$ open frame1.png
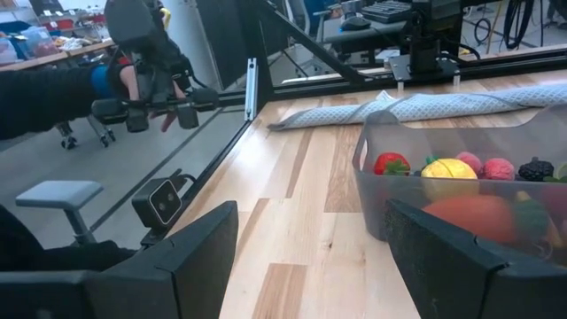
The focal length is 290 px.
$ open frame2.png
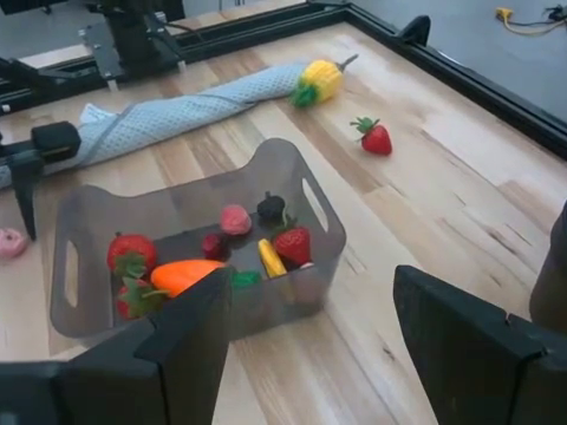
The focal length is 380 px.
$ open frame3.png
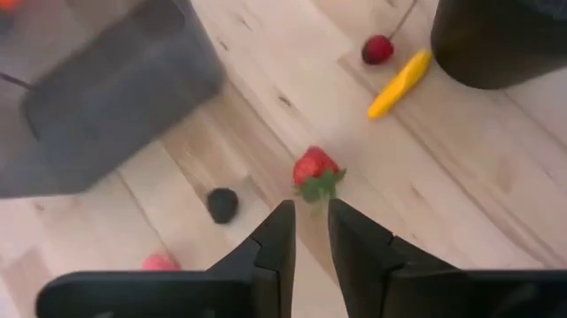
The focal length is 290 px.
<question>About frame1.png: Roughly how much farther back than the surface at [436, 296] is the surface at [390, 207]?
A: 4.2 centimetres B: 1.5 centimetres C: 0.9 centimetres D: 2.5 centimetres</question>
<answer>D</answer>
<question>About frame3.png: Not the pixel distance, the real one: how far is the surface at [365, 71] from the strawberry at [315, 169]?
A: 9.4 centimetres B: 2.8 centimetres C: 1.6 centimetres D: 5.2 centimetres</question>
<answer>A</answer>
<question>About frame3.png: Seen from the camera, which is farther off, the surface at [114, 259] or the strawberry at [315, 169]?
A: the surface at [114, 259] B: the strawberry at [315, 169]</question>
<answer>A</answer>
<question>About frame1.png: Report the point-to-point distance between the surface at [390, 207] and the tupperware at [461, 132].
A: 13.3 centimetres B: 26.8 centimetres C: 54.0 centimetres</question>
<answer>B</answer>
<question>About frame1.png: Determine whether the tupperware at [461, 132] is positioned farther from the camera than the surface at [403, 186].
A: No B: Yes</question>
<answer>B</answer>
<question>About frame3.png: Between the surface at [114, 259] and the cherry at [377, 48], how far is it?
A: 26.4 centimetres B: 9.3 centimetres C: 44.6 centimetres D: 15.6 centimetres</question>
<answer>A</answer>
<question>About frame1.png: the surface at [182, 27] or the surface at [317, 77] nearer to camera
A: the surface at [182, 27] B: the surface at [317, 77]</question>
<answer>B</answer>
